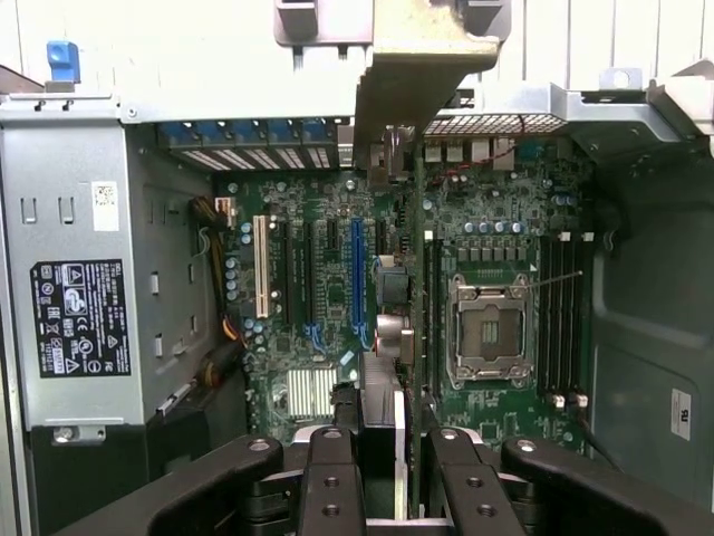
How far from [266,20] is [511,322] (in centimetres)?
34.2

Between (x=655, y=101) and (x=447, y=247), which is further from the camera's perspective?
(x=447, y=247)

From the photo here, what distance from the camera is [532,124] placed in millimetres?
303

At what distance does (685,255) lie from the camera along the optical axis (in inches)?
10.71

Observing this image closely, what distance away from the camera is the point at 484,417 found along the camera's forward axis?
1.294ft

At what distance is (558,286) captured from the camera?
0.383 meters

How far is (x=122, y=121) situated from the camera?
22.5 cm

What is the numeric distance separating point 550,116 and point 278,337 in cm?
26.8

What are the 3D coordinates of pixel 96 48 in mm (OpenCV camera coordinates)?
(-227, -197, 380)

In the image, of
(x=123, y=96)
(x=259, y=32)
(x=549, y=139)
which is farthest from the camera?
(x=259, y=32)

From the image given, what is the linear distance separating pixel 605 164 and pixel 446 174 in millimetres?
126

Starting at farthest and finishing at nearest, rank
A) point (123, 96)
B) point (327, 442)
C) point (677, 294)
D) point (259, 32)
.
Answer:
1. point (259, 32)
2. point (677, 294)
3. point (123, 96)
4. point (327, 442)

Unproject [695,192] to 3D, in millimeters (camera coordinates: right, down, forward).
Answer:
(204, -49, 260)

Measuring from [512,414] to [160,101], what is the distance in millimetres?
367

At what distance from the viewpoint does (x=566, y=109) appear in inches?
9.52

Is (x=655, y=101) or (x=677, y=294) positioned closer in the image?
(x=655, y=101)

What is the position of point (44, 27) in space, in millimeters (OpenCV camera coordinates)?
(-270, -213, 377)

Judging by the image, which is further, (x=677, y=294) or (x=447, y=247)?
(x=447, y=247)

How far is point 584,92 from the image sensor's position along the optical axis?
0.243m

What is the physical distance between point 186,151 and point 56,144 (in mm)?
71

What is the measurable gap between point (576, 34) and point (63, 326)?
0.457 metres

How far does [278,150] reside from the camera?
28.3cm

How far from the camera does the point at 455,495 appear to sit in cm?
8.1
